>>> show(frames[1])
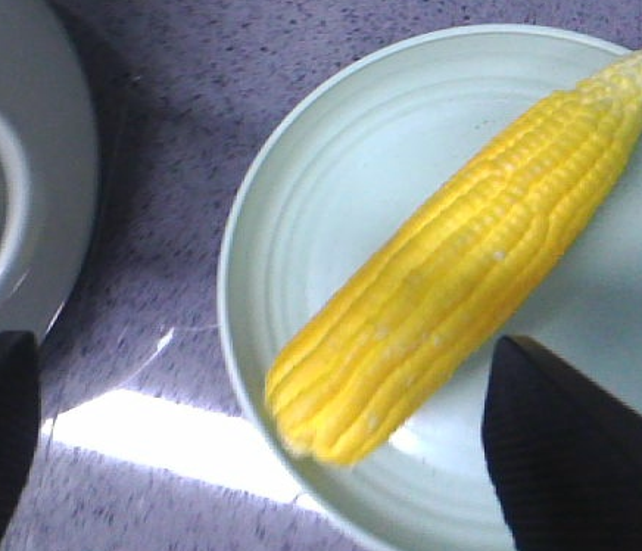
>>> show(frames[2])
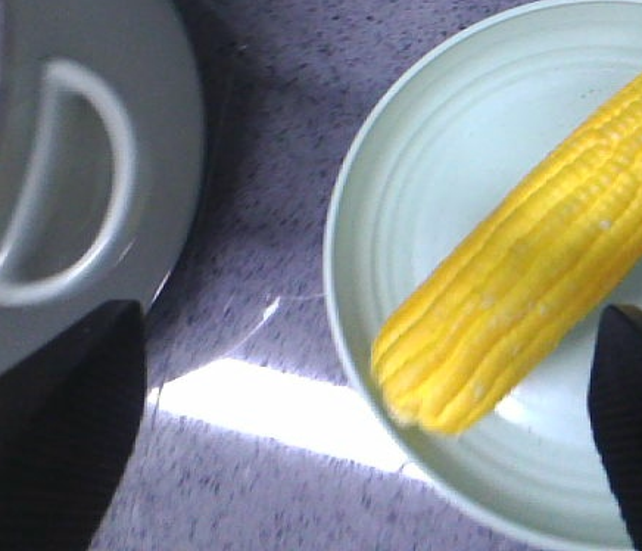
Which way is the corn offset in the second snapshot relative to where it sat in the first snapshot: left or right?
right

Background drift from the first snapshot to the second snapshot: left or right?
right

